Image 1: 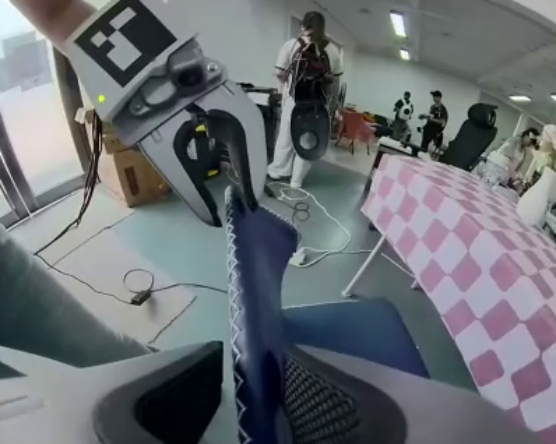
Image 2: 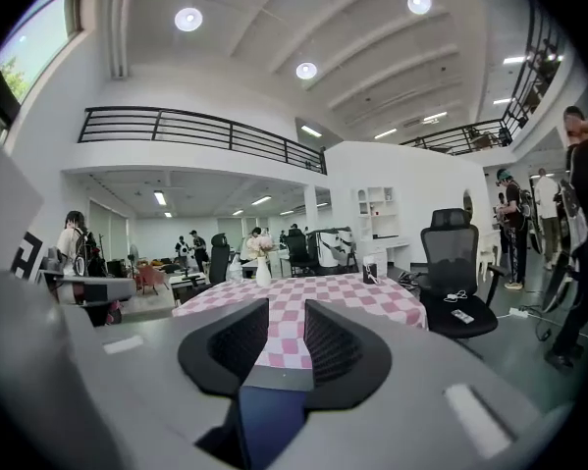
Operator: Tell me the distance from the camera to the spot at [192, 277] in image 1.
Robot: Along the camera's viewing axis, the spot at [192, 277] in image 1 is 1.06 m out.
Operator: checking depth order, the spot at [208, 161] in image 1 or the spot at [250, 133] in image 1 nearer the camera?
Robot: Of the spot at [208, 161] in image 1 and the spot at [250, 133] in image 1, nearest the camera position is the spot at [250, 133] in image 1.
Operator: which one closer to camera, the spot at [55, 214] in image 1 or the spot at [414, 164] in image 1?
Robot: Between the spot at [414, 164] in image 1 and the spot at [55, 214] in image 1, the nearer to the camera turns out to be the spot at [414, 164] in image 1.
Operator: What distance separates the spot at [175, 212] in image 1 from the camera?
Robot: Looking through the camera, the spot at [175, 212] in image 1 is about 1.52 m away.
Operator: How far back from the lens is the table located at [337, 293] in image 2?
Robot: The picture puts the table located at [337, 293] in image 2 at a depth of 0.75 m.
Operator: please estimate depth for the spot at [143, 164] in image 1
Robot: The distance from the camera to the spot at [143, 164] in image 1 comes out to 1.46 m.
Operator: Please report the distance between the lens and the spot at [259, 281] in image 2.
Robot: In camera coordinates, the spot at [259, 281] in image 2 has a depth of 0.97 m.
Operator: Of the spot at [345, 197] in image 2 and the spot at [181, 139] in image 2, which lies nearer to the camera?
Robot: Comparing the spot at [345, 197] in image 2 and the spot at [181, 139] in image 2, the smaller distance from the camera belongs to the spot at [181, 139] in image 2.
